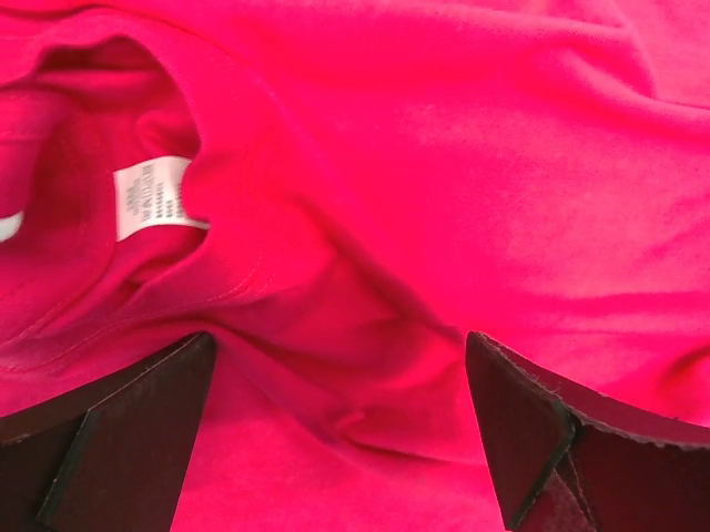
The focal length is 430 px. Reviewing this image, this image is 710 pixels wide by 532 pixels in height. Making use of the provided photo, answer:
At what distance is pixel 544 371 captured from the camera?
0.105 metres

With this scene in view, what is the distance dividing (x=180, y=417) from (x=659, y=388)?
0.218 metres

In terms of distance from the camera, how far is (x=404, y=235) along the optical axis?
164 millimetres

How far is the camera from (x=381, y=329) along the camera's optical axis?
16.6cm

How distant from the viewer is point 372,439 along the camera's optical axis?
0.171 m

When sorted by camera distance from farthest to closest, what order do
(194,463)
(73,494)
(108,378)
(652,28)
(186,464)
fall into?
(652,28) > (194,463) > (186,464) > (108,378) > (73,494)

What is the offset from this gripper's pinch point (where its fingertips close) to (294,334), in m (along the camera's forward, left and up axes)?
(0.006, 0.016, 0.001)

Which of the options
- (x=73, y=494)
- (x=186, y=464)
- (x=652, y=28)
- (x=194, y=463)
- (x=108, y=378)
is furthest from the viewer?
(x=652, y=28)

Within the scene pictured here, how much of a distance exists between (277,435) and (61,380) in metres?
0.075

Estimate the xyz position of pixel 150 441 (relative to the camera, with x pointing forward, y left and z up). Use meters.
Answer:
(0.102, 0.050, -0.041)

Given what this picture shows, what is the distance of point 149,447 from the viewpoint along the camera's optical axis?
101 mm

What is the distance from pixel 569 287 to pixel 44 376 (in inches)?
7.67

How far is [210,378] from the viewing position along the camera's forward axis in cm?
14.4

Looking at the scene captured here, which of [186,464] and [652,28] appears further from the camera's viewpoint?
[652,28]

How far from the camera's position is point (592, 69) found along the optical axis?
16.5 centimetres

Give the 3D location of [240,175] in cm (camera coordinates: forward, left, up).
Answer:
(13.4, 3.8, 2.9)

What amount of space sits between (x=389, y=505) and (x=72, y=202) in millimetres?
167

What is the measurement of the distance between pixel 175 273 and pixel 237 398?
0.059 m

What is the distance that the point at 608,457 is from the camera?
6.5 centimetres

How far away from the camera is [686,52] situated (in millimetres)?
185

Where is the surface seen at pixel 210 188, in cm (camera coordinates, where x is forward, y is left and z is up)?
(13.0, 4.6, 2.4)

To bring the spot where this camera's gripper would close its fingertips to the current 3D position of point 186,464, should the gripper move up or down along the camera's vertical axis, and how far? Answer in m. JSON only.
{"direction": "down", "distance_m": 0.032}

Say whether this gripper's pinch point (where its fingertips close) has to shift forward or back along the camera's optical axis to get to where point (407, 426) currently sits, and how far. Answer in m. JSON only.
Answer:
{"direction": "forward", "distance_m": 0.025}

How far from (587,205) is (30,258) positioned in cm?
20.4

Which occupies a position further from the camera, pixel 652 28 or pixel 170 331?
pixel 652 28

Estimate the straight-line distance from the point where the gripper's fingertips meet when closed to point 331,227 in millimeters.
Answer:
39

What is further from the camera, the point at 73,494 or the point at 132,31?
the point at 132,31
